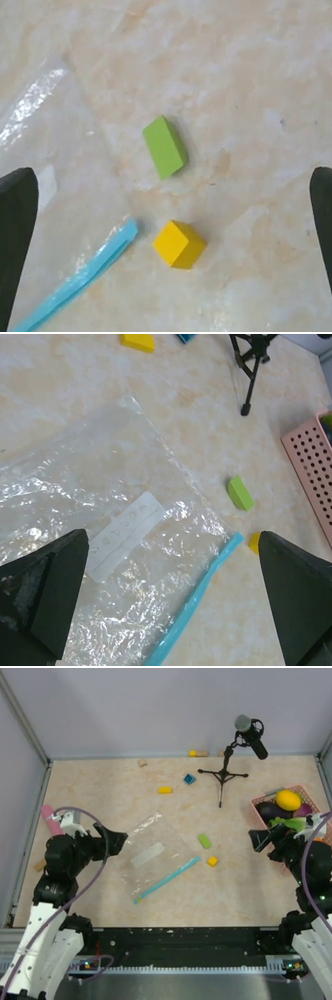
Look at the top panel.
- Tell me how far into the scene the yellow block at (178, 244) sits, measured from the camera. Tell me briefly.
- Approximately 13.2 inches.
- What does the yellow block at (178, 244) measure across? Tell me briefly.
- It measures about 1.4 inches.
